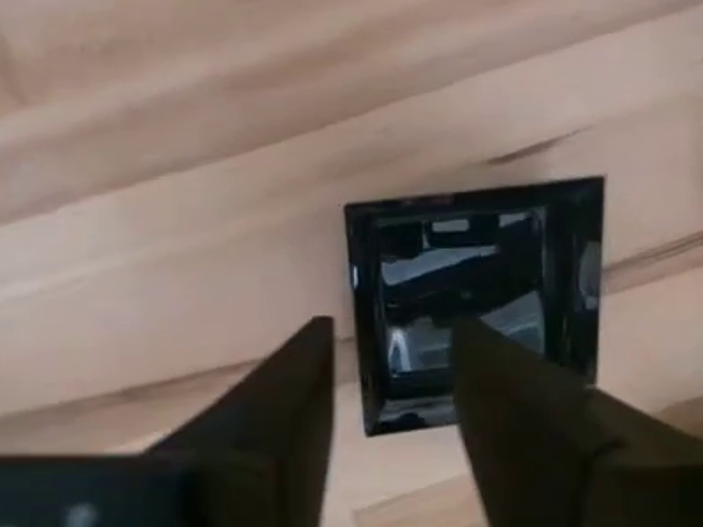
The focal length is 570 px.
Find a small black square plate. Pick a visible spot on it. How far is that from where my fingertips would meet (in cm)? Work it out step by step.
Where the fingertips would meet: at (397, 347), depth ≈ 11.0 cm
Small black square plate: at (487, 256), depth ≈ 13.8 cm
Forward = object depth - fingertip depth = 13.8 - 11.0 = 2.8 cm
Right of the fingertips ≈ 2.4 cm
Down from the fingertips ≈ -1.7 cm
Total distance = sqrt(forward^2 + right^2 + down^2) = sqrt(2.8^2 + 2.4^2 + (-1.7)^2) = 4.1 cm
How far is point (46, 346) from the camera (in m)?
0.149
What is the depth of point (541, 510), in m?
0.069
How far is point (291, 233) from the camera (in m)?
0.147
